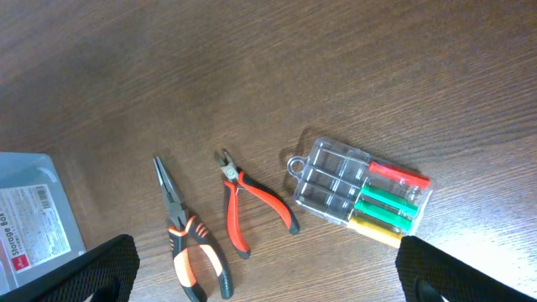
Looking at the front of a transparency of this image, is the white label located at x=32, y=233 on the right or left of the pliers located at x=187, y=226?
left
To slide the pliers located at x=187, y=226 away from the centre of the photo, which side of it should you push on, left or right?
right
Should a person facing the camera turn left to look at the white label located at x=32, y=233?
no
